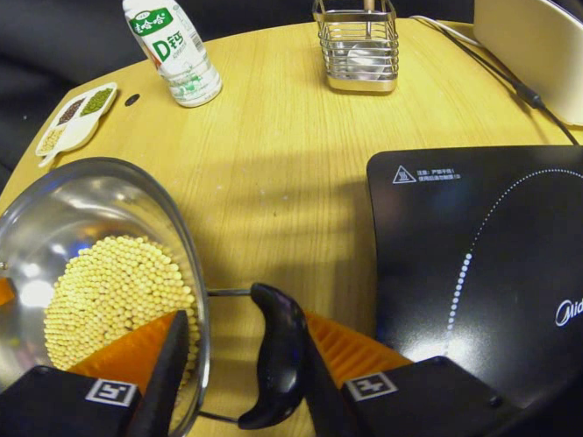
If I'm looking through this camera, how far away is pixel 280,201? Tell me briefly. Maybe 8.8in.
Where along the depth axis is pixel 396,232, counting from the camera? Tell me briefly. 5.7in.
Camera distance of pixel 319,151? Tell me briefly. That's 9.5in.
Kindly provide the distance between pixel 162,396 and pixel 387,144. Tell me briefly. 9.8in
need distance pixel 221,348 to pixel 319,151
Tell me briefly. About 7.7in.
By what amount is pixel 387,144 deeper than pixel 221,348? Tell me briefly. Something like 2.2in.
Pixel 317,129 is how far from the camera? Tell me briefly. It's roughly 10.0in from the lens.
